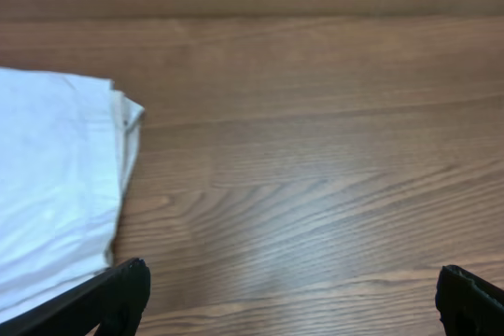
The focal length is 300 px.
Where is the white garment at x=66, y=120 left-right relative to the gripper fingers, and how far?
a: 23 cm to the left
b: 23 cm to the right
a

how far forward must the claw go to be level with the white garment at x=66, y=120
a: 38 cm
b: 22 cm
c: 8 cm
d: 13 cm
b

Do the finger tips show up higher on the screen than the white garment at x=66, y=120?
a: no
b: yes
a

